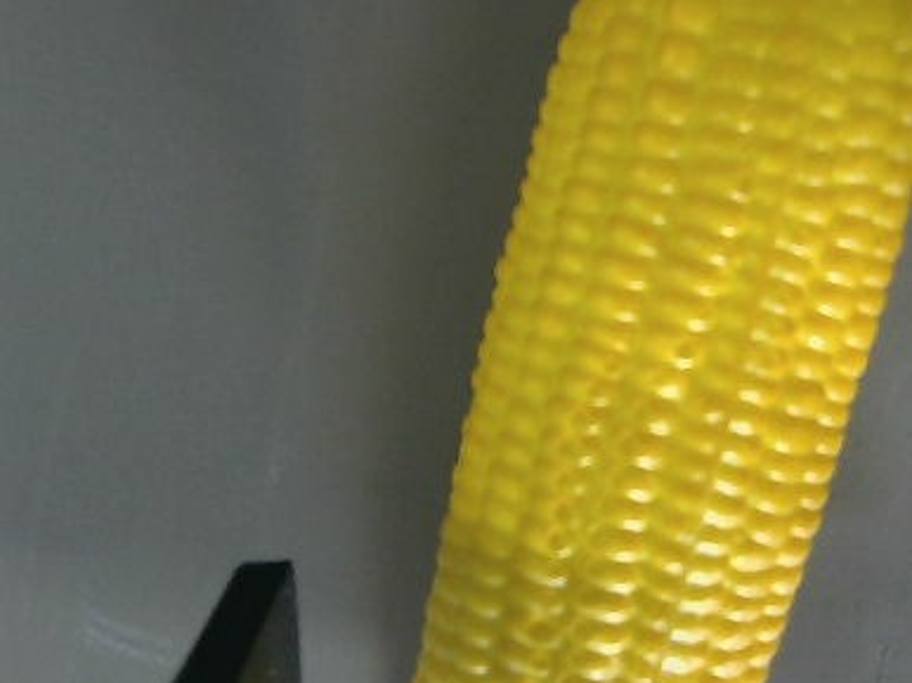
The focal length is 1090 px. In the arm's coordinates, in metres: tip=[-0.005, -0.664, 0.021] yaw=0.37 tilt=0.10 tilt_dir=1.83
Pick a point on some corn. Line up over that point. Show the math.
Corn: at (695, 270)
Going straight down, the gripper lands at: (620, 583)
Gap right in the image ≈ 0.007 m
Gap up in the image ≈ 0.049 m
Image right, in the arm's axes = (cos(yaw), sin(yaw)) = (cos(0.37), sin(0.37)) = (0.932, 0.362)
Image up, in the arm's axes = (-sin(yaw), cos(yaw)) = (-0.362, 0.932)
Move = gap right · image right + gap up · image up = 0.007 · (0.932, 0.362) + 0.049 · (-0.362, 0.932) = (-0.011, 0.048) m
Target = tip + move = (-0.005, -0.664) + (-0.011, 0.048) = (-0.016, -0.616) m
Length of the move = √((-0.011)² + 0.048²) = 0.049 m
Lined up to begin with (within 0.02 m)? 0.049 ≥ 0.02, so no
